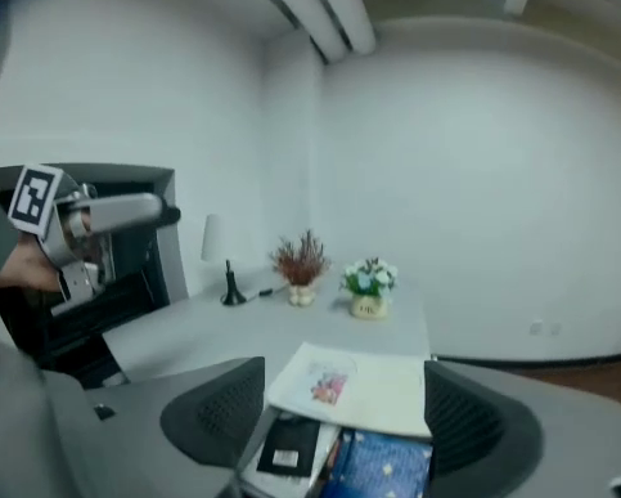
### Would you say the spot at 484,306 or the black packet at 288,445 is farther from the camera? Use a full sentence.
When the spot at 484,306 and the black packet at 288,445 are compared by camera distance, the farther is the spot at 484,306.

